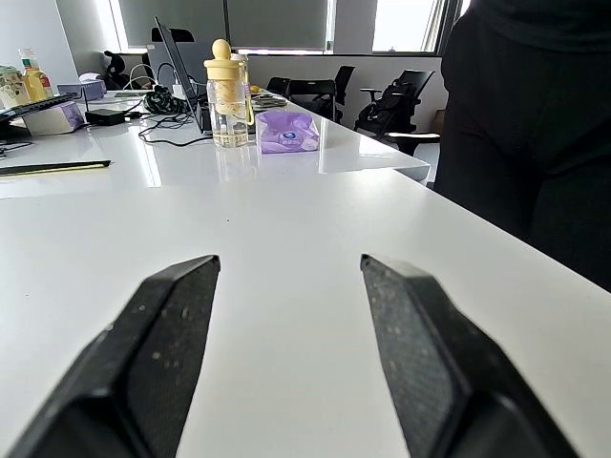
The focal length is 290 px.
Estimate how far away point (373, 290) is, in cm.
9.3
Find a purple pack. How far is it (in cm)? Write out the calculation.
Pixel: (283, 131)
Endpoints: (257, 132), (317, 132)
Apparent size = 317 - 257 = 60 px
Real size: about 12.0 cm
Depth = focal length * real size / apparent size = 290 * 12.0 / 60 = 58.0 cm
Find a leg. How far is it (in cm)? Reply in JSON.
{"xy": [571, 217], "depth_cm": 36.7}
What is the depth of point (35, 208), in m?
0.353
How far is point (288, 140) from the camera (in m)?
0.571
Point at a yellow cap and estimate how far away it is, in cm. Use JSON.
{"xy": [223, 69], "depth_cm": 54.2}
